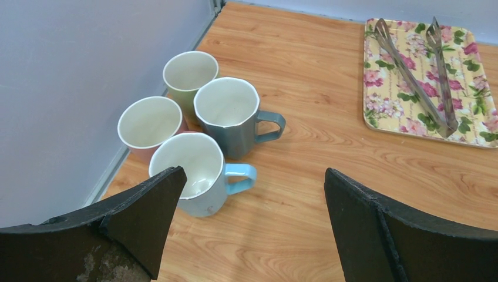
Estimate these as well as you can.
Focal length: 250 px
Q: what sideways move puts the gripper in line with the floral tray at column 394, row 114?
Options: left by 10 inches | right by 10 inches
A: right by 10 inches
Q: How far is the floral tray in front of your fingers, counting only the gripper's forward direction?
Options: 5 inches | 16 inches | 9 inches | 3 inches
A: 9 inches
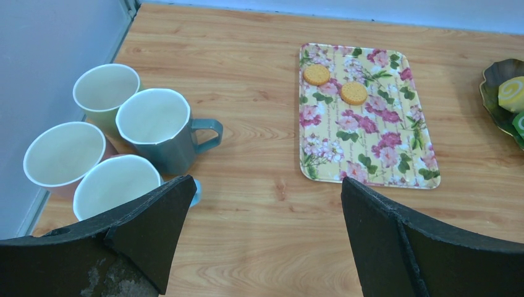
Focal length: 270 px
Q: what sideways move puts the gripper in line with the floral tray at column 366, row 142?
Options: right by 6 inches | left by 6 inches
A: right by 6 inches
Q: How far is the floral tray at column 366, row 142 in front of your fingers, counting only the gripper's forward direction?
Options: 2 inches | 8 inches | 4 inches
A: 8 inches
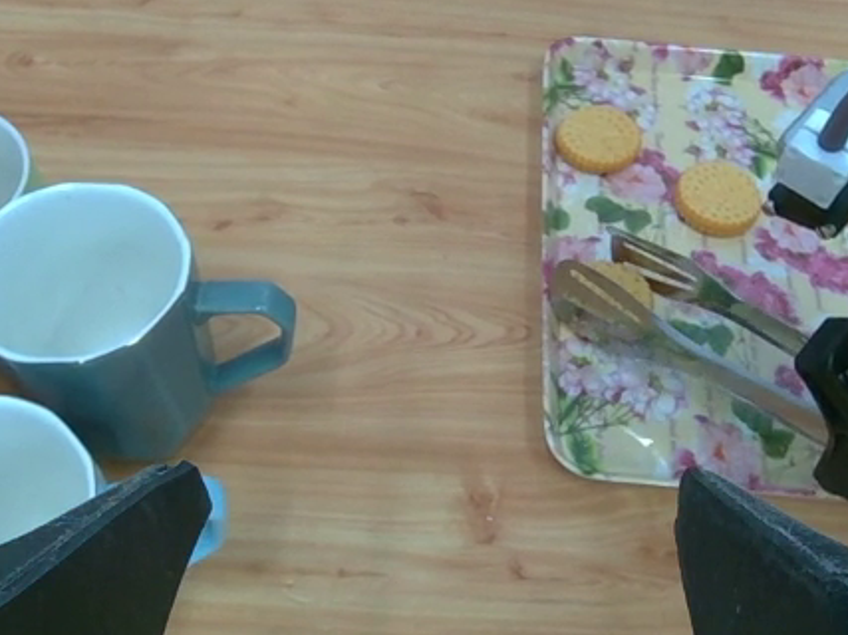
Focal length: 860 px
Q: what sideways move puts the gripper in line with the floral tray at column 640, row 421?
Options: left by 4 inches | right by 4 inches
A: right by 4 inches
Q: How far is the floral tray in front of your fingers, counting only the gripper's forward direction?
Options: 7 inches | 4 inches
A: 7 inches
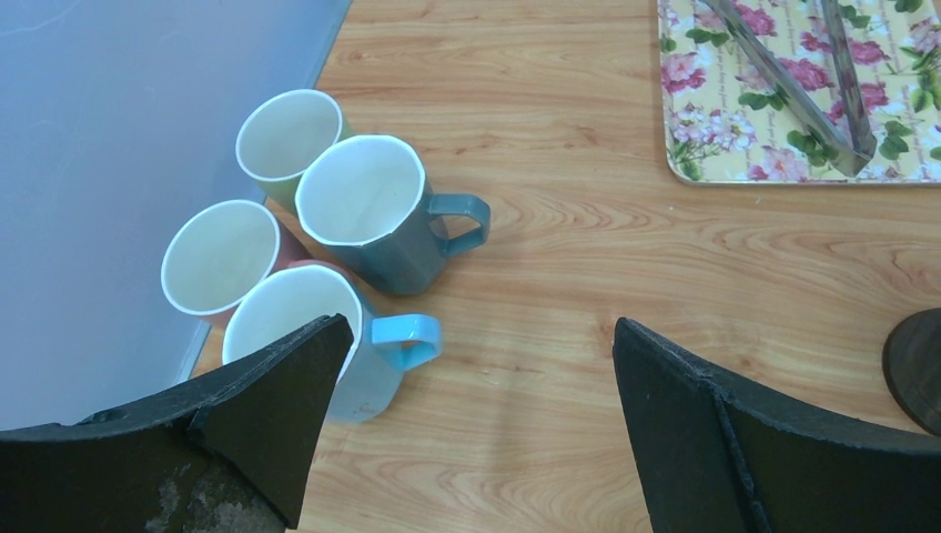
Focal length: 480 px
Q: what sideways move puts the gripper in line with the dark coaster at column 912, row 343?
Options: right by 11 inches | left by 11 inches
A: right by 11 inches
Q: How far is the dark coaster in front of your fingers, counting only the gripper's forward direction?
Options: 7 inches | 5 inches | 3 inches | 2 inches
A: 3 inches
